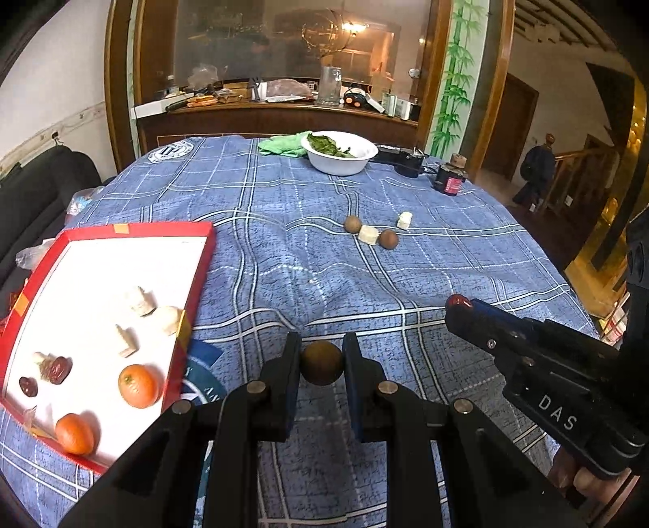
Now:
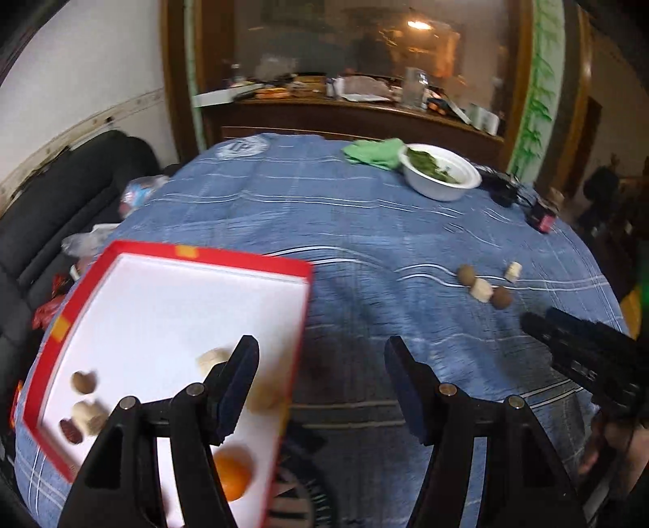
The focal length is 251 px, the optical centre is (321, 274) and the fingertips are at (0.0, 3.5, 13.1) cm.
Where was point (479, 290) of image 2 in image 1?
[365, 234]
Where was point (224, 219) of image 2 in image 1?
[151, 204]
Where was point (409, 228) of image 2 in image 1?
[305, 196]
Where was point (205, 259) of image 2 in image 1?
[134, 233]
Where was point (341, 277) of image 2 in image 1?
[238, 231]
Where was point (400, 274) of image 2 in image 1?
[288, 226]
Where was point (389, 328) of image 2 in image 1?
[271, 261]
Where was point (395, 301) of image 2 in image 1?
[278, 241]
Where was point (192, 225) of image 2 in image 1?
[126, 213]
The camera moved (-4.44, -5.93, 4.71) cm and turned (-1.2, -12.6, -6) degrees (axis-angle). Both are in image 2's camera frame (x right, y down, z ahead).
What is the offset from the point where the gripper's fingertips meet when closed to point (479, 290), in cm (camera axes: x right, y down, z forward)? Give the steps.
In image 1: (365, 234)
Lens distortion: too large to triangulate
Depth ≈ 21.5 cm
Right of the camera ≈ 15.8 cm
Down from the camera ≈ 1.6 cm
Offset = (right, down, depth) - fingertips = (15.8, 1.6, 21.5) - (0.0, 3.5, 13.1) = (15.8, -1.9, 8.4) cm
Would the fingertips close on that exact spot? no
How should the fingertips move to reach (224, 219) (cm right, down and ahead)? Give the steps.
In image 1: (151, 204)
Lens distortion: too large to triangulate
Depth ≈ 26.9 cm
Right of the camera ≈ -11.2 cm
Down from the camera ≈ -6.3 cm
Offset = (right, down, depth) - fingertips = (-11.2, -6.3, 26.9) - (0.0, 3.5, 13.1) = (-11.2, -9.8, 13.8) cm
Would the fingertips close on that exact spot? no
